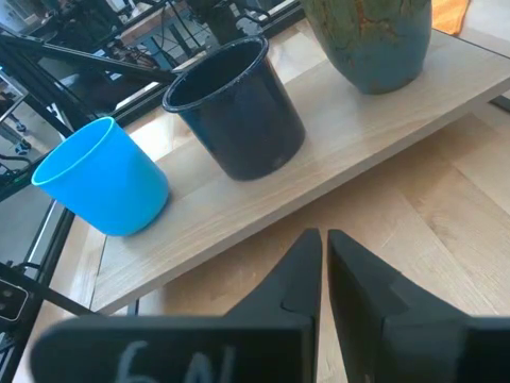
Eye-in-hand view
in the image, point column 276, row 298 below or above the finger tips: below
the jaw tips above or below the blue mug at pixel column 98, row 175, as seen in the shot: below
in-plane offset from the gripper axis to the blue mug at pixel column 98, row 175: left 17.1 cm / down 3.0 cm
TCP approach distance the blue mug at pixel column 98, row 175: 17.2 cm
